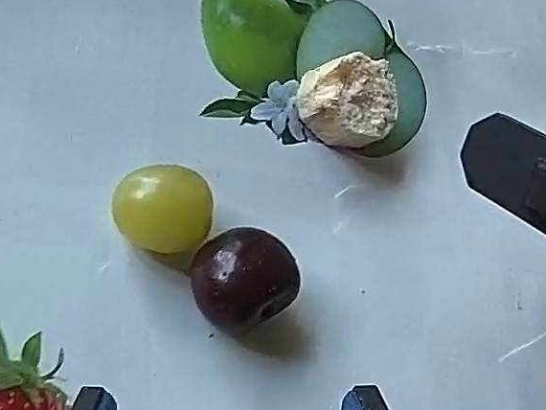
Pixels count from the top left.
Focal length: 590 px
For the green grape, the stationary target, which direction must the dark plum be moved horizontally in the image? left
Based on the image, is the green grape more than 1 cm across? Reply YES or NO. YES
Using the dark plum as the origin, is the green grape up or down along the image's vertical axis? up
